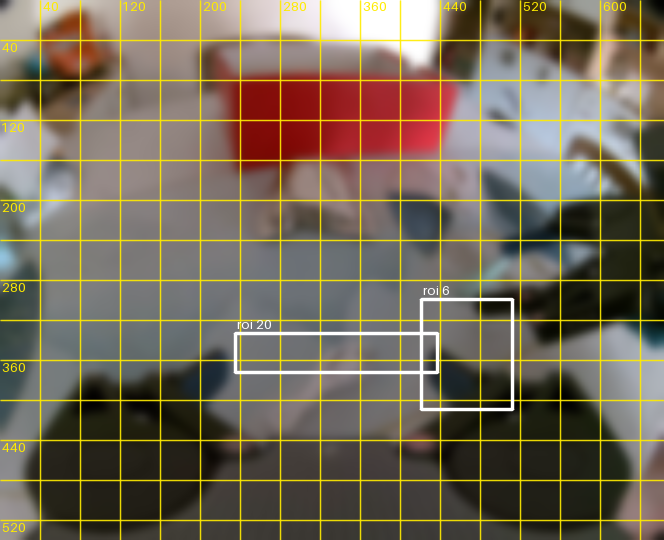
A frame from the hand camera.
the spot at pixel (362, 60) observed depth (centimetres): 43.7
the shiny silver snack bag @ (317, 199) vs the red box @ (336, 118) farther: red box
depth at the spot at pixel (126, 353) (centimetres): 17.7
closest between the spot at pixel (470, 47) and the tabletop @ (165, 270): tabletop @ (165, 270)
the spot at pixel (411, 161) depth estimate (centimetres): 36.8
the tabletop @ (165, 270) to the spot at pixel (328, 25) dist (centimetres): 120.3
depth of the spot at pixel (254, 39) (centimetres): 85.4
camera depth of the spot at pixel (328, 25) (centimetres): 92.0
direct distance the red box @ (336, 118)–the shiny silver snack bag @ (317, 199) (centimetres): 12.1
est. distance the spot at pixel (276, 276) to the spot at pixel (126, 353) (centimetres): 12.6
